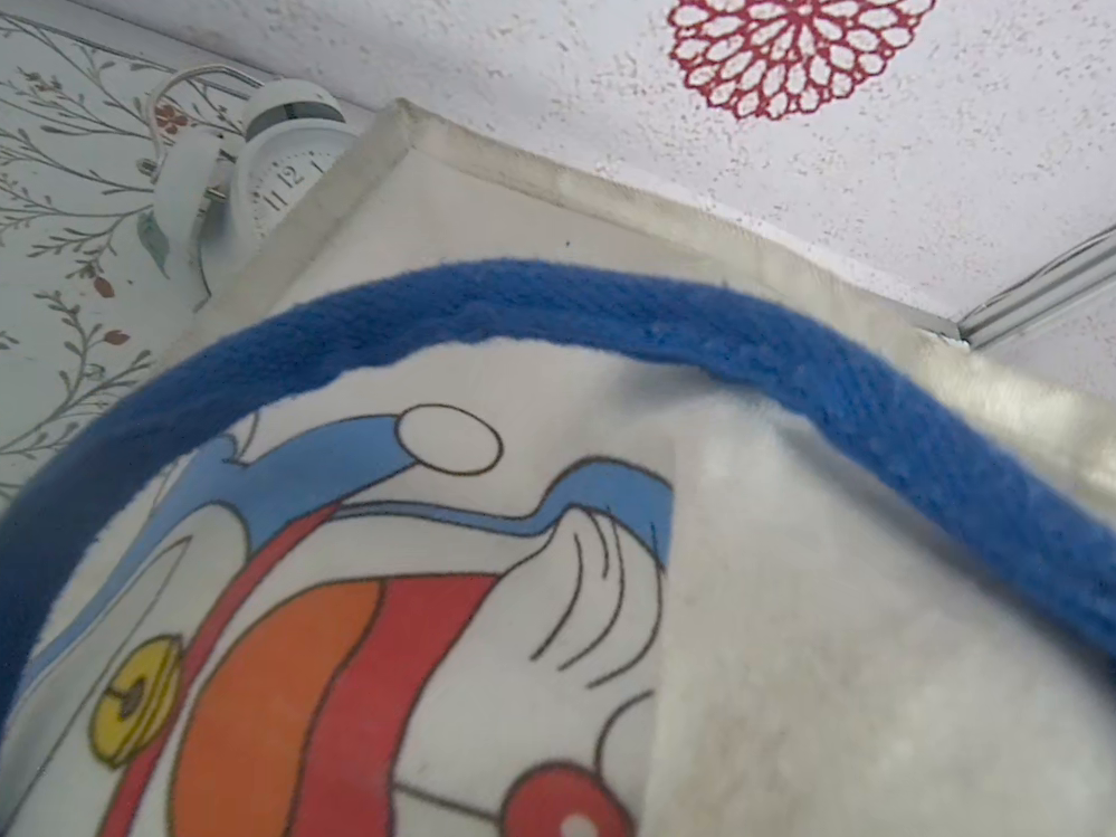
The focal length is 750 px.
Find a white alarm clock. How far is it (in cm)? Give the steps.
Position in the image: (236, 183)
Edges: (156, 226), (288, 79)
Size in the image = √((288 − 156)² + (226 − 79)²) = 198 px
Physical size ≈ 9.3 cm
Depth = focal length × physical size / size in the image = 750 × 9.3 / 198 = 35.2 cm
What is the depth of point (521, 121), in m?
0.51
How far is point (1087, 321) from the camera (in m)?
0.79
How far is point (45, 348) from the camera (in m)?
0.32
